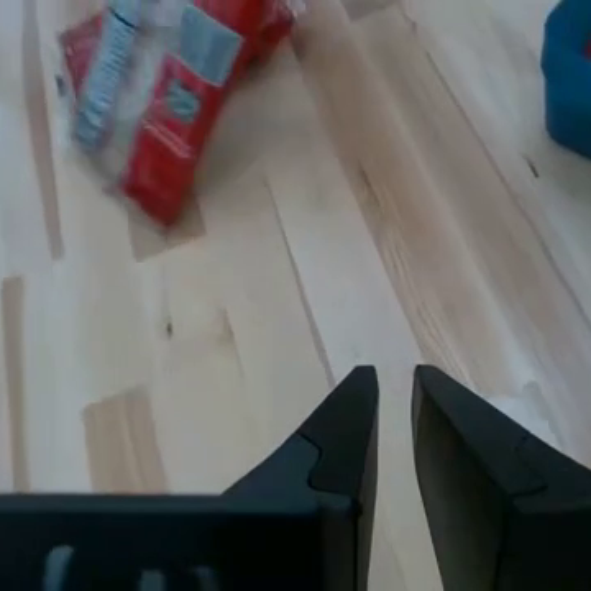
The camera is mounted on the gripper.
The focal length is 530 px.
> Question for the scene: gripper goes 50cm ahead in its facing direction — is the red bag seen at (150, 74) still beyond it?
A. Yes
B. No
B
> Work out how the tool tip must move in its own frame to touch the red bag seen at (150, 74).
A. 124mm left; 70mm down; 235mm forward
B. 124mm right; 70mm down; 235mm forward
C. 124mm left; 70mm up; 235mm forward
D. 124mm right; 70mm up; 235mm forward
C
